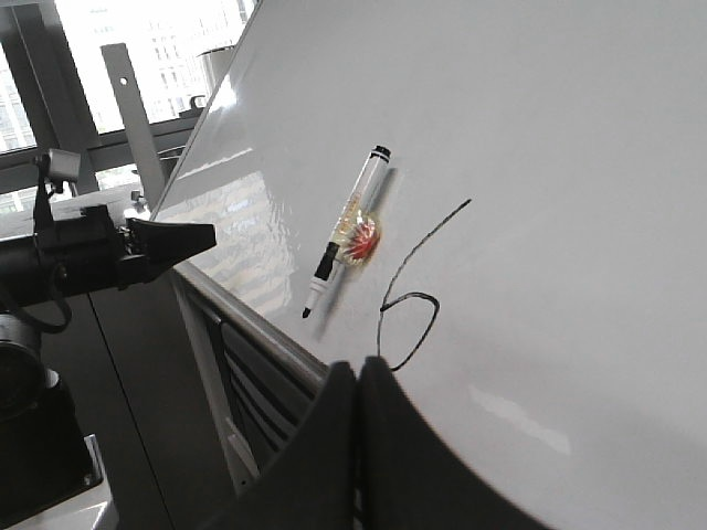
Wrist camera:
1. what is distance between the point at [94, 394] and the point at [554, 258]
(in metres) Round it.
Best guess: 0.99 m.
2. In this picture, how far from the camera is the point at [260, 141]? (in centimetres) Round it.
67 cm.
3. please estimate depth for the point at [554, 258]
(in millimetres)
It's 272 mm away.
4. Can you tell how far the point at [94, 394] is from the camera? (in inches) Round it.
40 in from the camera.
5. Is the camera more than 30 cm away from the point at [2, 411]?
Yes
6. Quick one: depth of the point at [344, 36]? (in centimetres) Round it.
Maybe 58 cm.
